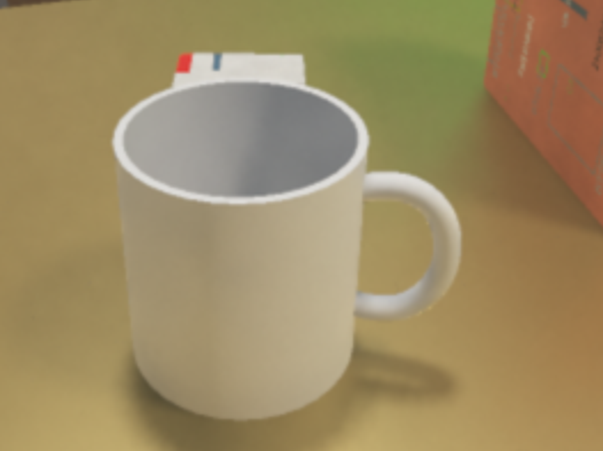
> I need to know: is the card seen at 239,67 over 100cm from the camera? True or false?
False.
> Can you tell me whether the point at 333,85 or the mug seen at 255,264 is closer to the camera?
The mug seen at 255,264.
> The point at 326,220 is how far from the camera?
27.9cm.
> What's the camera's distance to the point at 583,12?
41.4cm.
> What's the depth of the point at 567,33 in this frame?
43.2cm.
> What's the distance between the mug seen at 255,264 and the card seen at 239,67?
31.1cm.
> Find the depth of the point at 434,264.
31.4cm.
